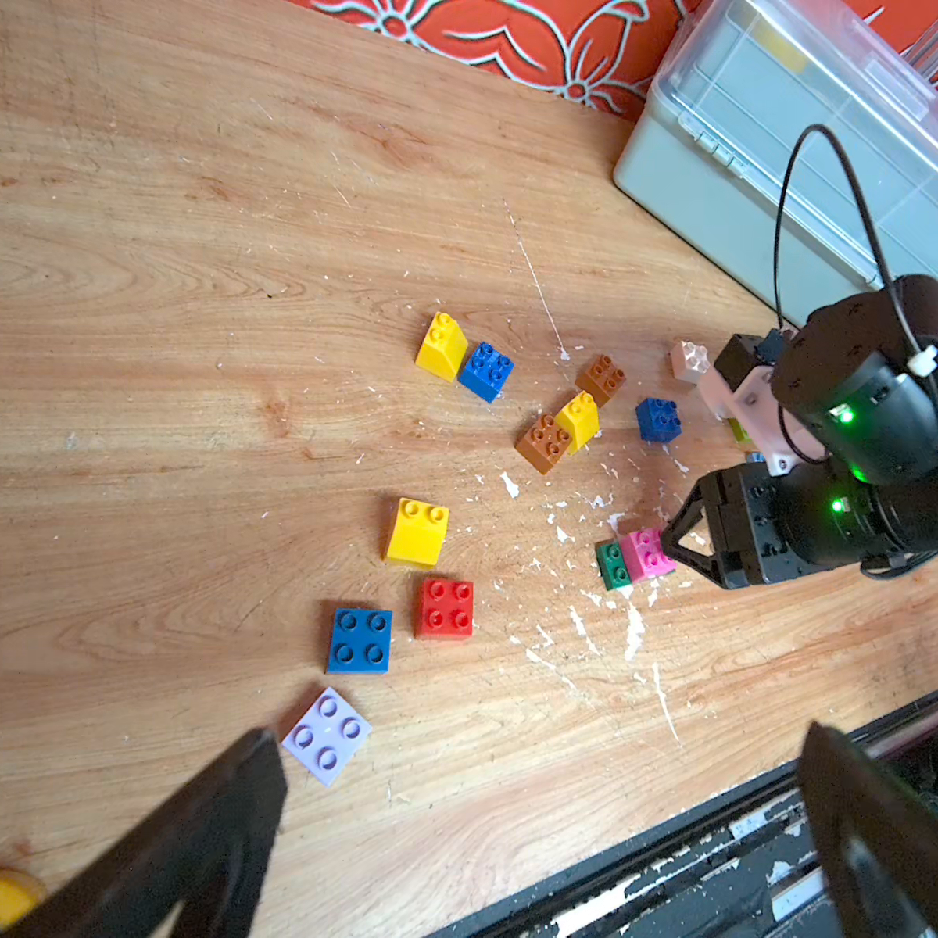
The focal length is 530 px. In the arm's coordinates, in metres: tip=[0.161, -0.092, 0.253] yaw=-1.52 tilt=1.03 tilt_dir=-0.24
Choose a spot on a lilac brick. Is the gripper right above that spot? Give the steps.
Lilac brick: pixel (333, 731)
Spot straight below the gripper: (352, 753)
Gap right in the image ≈ -0.011 m
Gap up in the image ≈ 0.010 m
Image right, in the arm's axes = (cos(yaw), sin(yaw)) = (cos(-1.52), sin(-1.52)) = (0.051, -0.999)
Image up, in the arm's axes = (-sin(yaw), cos(yaw)) = (0.999, 0.051)
Move = gap right × image right + gap up × image up = -0.011 × (0.051, -0.999) + 0.010 × (0.999, 0.051) = (0.009, 0.011) m
Target = tip + move = (0.161, -0.092) + (0.009, 0.011) = (0.170, -0.081) m
Length of the move = √(0.009² + 0.011²) = 0.014 m
Lined up (within 0.02 m)? 0.014 < 0.02, so yes
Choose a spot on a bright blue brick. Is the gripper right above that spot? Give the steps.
Bright blue brick: pixel (364, 627)
Spot straight below the gripper: (352, 753)
Gap right in the image ≈ -0.003 m
Gap up in the image ≈ 0.059 m
Image right, in the arm's axes = (cos(yaw), sin(yaw)) = (cos(-1.52), sin(-1.52)) = (0.051, -0.999)
Image up, in the arm's axes = (-sin(yaw), cos(yaw)) = (0.999, 0.051)
Move = gap right × image right + gap up × image up = -0.003 × (0.051, -0.999) + 0.059 × (0.999, 0.051) = (0.059, 0.006) m
Target = tip + move = (0.161, -0.092) + (0.059, 0.006) = (0.220, -0.086) m
Length of the move = √(0.059² + 0.006²) = 0.059 m
Lined up (within 0.02 m)? 0.059 ≥ 0.02, so no
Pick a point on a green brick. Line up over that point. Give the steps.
Green brick: pixel (609, 555)
Spot straight below the gripper: (352, 753)
Gap right in the image ≈ 0.169 m
Gap up in the image ≈ 0.125 m
Image right, in the arm's axes = (cos(yaw), sin(yaw)) = (cos(-1.52), sin(-1.52)) = (0.051, -0.999)
Image up, in the arm's axes = (-sin(yaw), cos(yaw)) = (0.999, 0.051)
Move = gap right × image right + gap up × image up = 0.169 × (0.051, -0.999) + 0.125 × (0.999, 0.051) = (0.133, -0.162) m
Target = tip + move = (0.161, -0.092) + (0.133, -0.162) = (0.294, -0.254) m
Length of the move = √(0.133² + (-0.162)²) = 0.210 m
Lined up already (within 0.02 m)? 0.210 ≥ 0.02, so no
